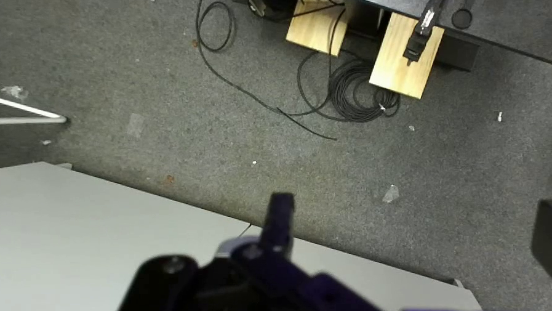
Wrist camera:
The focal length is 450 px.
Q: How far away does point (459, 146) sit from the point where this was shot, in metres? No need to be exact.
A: 1.3
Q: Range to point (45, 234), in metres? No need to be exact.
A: 0.9
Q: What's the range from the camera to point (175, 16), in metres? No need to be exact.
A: 1.4
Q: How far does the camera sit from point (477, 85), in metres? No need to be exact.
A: 1.3
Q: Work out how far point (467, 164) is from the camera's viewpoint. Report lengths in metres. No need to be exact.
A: 1.3
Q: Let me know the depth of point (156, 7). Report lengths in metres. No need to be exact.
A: 1.4
